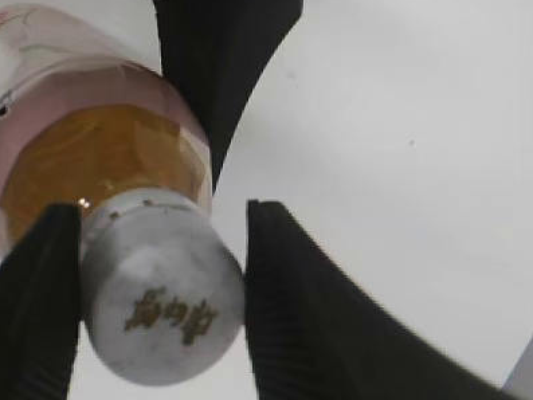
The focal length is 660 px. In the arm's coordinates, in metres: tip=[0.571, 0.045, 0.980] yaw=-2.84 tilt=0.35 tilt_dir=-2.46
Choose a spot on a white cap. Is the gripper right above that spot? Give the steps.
White cap: pixel (163, 309)
Spot straight below the gripper: (165, 255)
Offset right in the picture ≈ -0.004 m
Offset up in the picture ≈ -0.004 m
Picture right, in the arm's axes = (cos(yaw), sin(yaw)) = (cos(-2.84), sin(-2.84)) = (-0.955, -0.297)
Picture up, in the arm's axes = (-sin(yaw), cos(yaw)) = (0.297, -0.955)
Move = offset right × picture right + offset up × picture up = -0.004 × (-0.955, -0.297) + (-0.004) × (0.297, -0.955) = (0.003, 0.005) m
Target = tip + move = (0.571, 0.045) + (0.003, 0.005) = (0.574, 0.050) m
Distance to move = √(0.003² + 0.005²) = 0.006 m
Lined up (within 0.02 m)? 0.006 < 0.02, so yes
